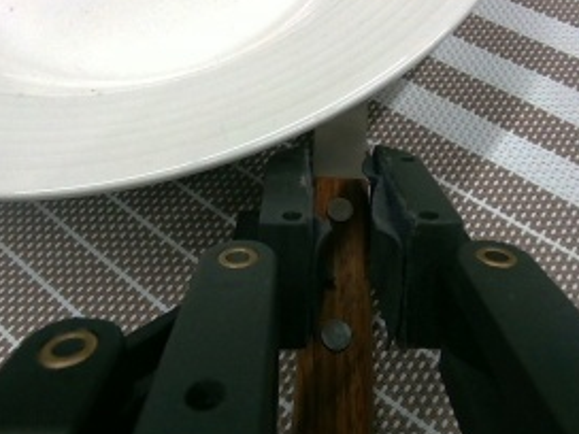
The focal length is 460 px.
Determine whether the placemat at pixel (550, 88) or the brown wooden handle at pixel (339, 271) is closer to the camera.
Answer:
brown wooden handle
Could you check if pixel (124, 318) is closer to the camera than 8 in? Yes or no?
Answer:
yes
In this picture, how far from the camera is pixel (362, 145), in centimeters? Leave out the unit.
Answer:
10.5
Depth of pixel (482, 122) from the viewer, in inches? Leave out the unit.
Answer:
4.6
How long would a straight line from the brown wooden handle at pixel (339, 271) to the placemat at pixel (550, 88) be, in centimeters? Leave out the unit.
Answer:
8.0
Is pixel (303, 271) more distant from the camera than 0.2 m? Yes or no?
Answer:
no
